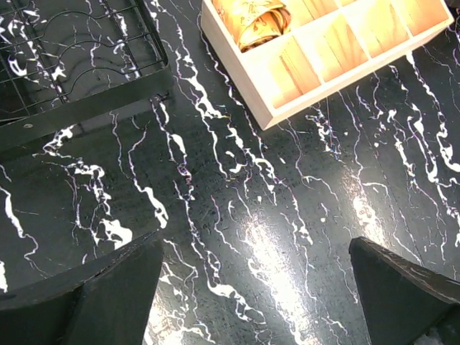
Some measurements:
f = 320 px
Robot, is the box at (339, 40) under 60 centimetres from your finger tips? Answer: Yes.
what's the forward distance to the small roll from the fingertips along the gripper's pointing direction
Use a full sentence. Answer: Looking down the gripper's axis, the fingertips are behind the small roll by 31.0 centimetres.
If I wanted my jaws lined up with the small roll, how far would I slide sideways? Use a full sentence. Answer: The lateral move that lines the hand up with the small roll is 0.9 centimetres to the left.
